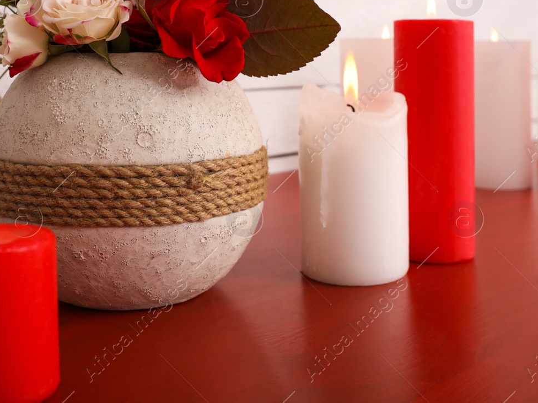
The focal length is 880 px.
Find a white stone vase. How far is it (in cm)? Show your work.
Location: (125, 137)
Edge pixels: (75, 53), (189, 298)
Span in pixels = √((189 - 75)² + (298 - 53)²) = 270 px
Actual span ≈ 16.9 cm
Distance = focal length · actual span / span in pixels = 880 · 16.9 / 270 = 55.1 cm
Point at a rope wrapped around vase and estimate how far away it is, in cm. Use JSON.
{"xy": [124, 191], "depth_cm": 53.3}
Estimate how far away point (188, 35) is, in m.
0.55
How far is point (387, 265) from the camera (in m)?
0.63
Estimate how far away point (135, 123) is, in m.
0.54
